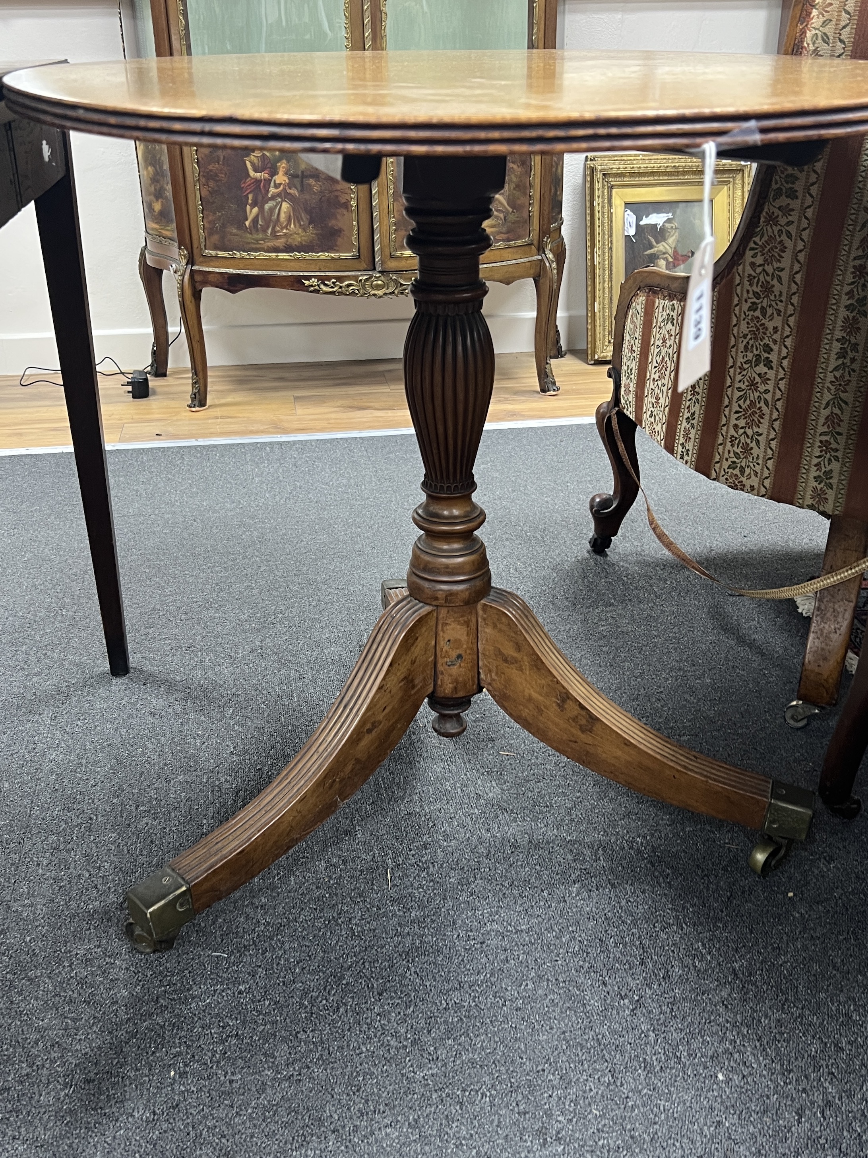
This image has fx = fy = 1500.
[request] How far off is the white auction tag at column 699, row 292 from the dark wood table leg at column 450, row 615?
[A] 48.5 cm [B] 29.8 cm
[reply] [A]
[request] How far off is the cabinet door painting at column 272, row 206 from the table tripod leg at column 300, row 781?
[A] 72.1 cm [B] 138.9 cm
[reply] [B]
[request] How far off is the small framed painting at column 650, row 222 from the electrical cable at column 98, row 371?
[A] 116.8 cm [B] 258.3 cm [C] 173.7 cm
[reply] [A]
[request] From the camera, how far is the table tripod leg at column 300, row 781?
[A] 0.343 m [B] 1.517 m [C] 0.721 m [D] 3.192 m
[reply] [B]
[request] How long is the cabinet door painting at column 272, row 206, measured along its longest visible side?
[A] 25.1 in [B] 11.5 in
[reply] [B]
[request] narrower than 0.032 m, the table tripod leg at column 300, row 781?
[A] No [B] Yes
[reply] [A]
